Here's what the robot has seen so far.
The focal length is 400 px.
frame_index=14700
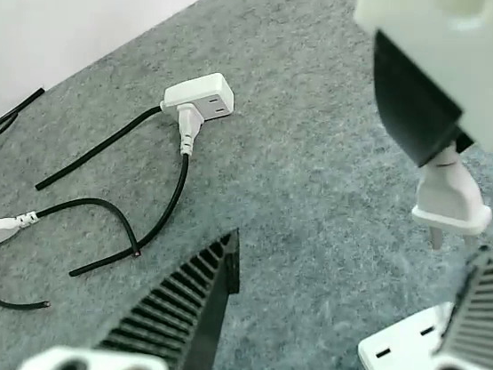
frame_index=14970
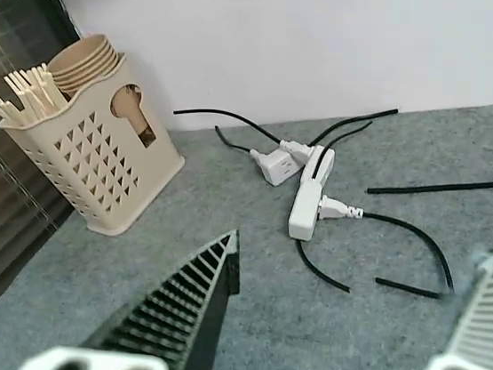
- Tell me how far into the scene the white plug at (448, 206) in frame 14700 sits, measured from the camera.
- 4.9 inches.
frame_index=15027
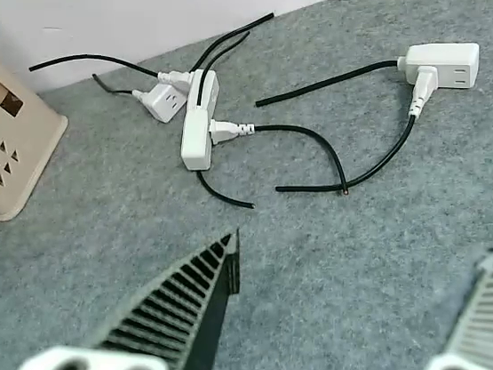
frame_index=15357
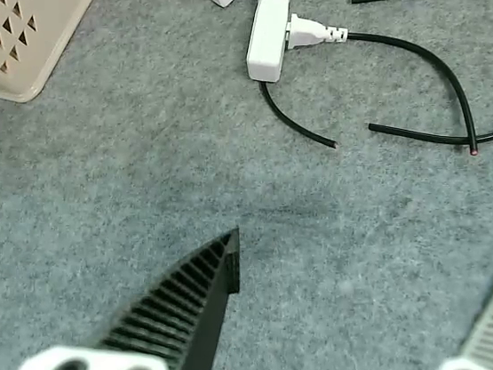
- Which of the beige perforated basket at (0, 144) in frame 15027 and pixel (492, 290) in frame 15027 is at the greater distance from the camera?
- I'd go with the beige perforated basket at (0, 144) in frame 15027.
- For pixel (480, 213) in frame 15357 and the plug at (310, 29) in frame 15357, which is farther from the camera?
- The farther one is the plug at (310, 29) in frame 15357.
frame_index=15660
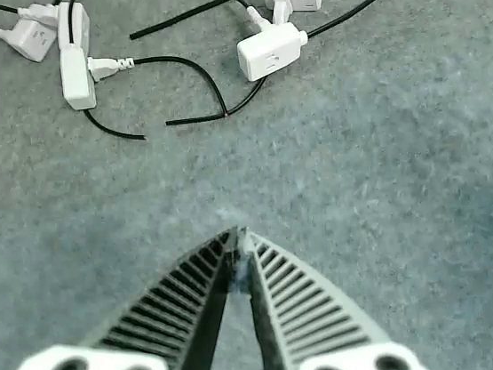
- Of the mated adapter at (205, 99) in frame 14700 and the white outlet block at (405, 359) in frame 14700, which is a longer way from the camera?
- That would be the mated adapter.
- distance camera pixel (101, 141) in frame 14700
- Its depth is about 13.7 inches.
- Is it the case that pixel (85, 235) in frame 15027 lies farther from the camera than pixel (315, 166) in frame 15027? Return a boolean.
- True
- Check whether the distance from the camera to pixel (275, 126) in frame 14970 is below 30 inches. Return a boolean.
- True
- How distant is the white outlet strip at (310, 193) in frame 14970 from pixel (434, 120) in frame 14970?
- Roughly 7.2 inches.
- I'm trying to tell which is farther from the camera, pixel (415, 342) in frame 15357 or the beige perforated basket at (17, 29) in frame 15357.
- The farther one is the beige perforated basket at (17, 29) in frame 15357.
